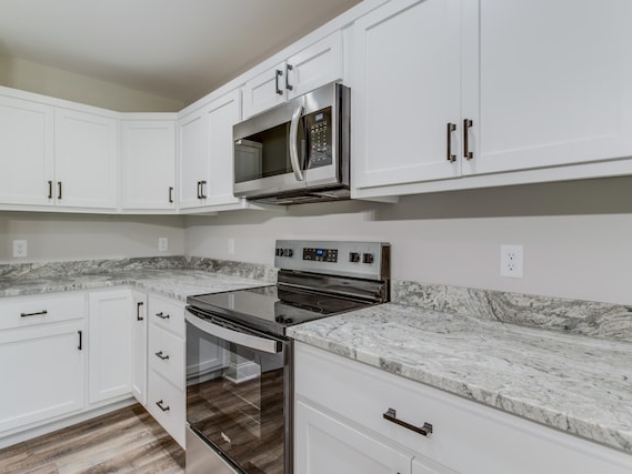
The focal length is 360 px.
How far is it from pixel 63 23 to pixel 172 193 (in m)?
1.17

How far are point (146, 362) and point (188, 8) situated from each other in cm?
209

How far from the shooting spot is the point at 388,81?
130cm

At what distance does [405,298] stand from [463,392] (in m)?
0.80

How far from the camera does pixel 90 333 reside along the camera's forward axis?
87.9 inches

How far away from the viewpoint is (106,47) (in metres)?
2.33

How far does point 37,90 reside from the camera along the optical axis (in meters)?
2.55

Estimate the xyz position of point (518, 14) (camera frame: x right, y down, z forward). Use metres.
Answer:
(0.56, -0.62, 0.98)

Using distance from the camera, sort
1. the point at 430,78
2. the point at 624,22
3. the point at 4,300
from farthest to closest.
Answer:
1. the point at 4,300
2. the point at 430,78
3. the point at 624,22

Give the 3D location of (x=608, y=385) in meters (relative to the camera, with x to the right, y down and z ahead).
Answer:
(0.62, 0.32, 0.75)

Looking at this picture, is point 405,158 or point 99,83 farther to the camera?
point 99,83

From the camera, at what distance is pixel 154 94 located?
3130mm

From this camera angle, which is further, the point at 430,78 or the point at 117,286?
the point at 117,286

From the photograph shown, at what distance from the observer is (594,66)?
866mm

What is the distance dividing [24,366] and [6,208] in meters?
0.96

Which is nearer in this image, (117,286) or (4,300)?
(4,300)

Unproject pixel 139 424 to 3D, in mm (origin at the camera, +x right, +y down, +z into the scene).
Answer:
(-1110, 1180, 2238)

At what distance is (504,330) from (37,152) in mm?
2789

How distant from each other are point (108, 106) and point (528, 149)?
305 centimetres

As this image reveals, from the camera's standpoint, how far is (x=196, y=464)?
66.3 inches

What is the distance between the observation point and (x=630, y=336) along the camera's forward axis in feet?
3.38

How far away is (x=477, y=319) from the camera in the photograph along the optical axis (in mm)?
1319

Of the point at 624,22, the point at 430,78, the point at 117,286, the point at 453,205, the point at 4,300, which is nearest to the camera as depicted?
the point at 624,22
